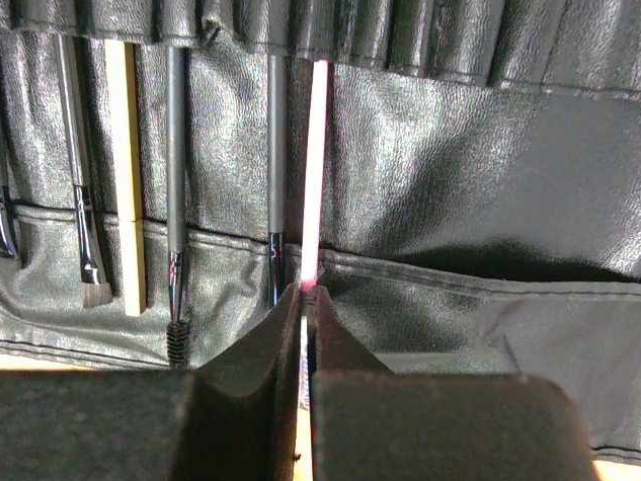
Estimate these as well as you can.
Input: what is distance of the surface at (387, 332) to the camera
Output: About 15.9 cm.
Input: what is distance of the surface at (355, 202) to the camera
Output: About 14.4 cm.
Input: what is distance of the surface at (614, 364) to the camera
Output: About 15.1 cm.
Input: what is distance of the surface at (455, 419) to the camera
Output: About 3.1 cm.
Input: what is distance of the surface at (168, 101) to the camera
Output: About 14.1 cm.
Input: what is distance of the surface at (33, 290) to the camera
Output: About 18.0 cm.
